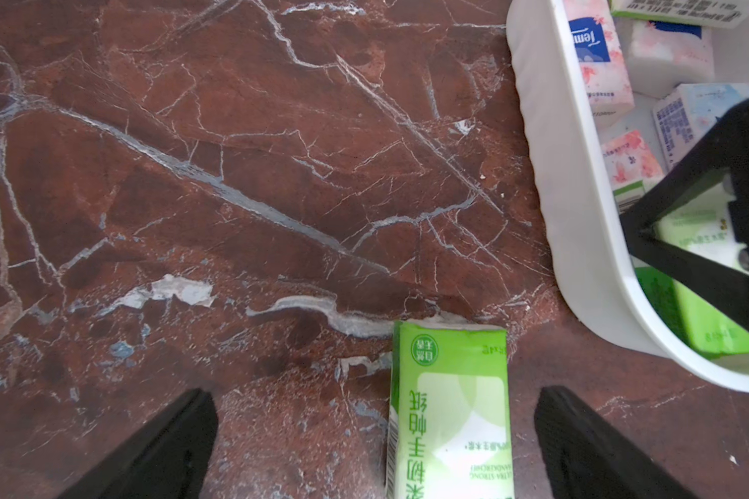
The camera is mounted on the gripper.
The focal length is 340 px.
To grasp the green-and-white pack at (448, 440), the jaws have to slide right.
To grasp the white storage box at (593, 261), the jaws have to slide right.
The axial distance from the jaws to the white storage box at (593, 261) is 61 millimeters.
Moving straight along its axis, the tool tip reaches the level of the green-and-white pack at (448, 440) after 24 millimeters.
